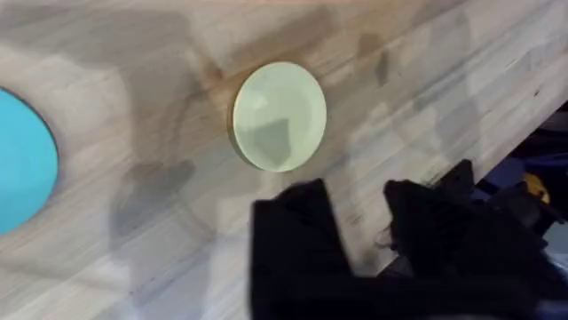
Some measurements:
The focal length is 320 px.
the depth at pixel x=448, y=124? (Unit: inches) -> About 20.2 inches.
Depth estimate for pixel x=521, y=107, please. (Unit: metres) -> Roughly 0.622 metres.
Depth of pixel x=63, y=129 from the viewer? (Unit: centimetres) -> Its depth is about 25.2 centimetres.
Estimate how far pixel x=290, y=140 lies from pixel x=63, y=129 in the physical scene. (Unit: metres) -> Roughly 0.212 metres in a straight line.
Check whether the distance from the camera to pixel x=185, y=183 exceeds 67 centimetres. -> no
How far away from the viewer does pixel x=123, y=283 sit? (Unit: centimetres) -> That's 30.1 centimetres.
